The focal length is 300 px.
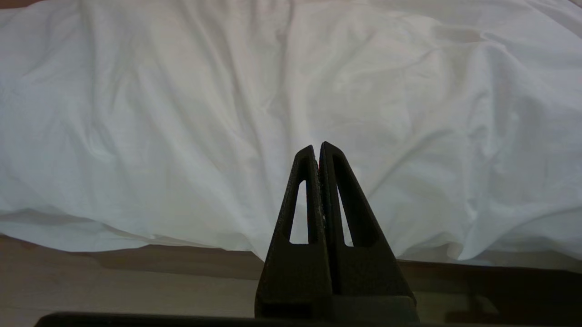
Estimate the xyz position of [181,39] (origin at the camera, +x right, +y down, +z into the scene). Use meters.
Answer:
(-0.177, -0.207, 0.474)

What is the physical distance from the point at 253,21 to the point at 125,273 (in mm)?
797

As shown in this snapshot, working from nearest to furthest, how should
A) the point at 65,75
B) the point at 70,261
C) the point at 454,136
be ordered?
the point at 454,136
the point at 65,75
the point at 70,261

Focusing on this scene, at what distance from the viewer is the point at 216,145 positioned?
14.68 inches

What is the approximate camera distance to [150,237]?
43.4 centimetres

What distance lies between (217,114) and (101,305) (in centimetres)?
75.0

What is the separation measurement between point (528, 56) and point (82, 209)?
66.3 centimetres

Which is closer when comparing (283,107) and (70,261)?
(283,107)

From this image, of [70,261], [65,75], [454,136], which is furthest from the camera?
[70,261]

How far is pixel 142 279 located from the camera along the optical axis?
855 millimetres

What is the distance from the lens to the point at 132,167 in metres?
0.39

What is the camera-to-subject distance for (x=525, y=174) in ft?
1.11

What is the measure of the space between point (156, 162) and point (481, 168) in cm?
40.0

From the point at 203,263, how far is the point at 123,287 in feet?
0.83

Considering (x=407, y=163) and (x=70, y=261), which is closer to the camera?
(x=407, y=163)

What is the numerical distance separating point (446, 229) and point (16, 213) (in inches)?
24.64

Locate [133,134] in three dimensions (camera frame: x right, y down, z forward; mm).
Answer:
(-206, -44, 387)

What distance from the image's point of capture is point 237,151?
1.214 feet

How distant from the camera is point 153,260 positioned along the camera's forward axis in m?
0.85

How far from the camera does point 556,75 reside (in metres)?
0.38

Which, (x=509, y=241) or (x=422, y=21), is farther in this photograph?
(x=422, y=21)

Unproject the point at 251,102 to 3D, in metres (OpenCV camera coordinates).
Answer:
(-0.052, -0.085, 0.386)

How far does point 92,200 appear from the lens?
1.371 ft
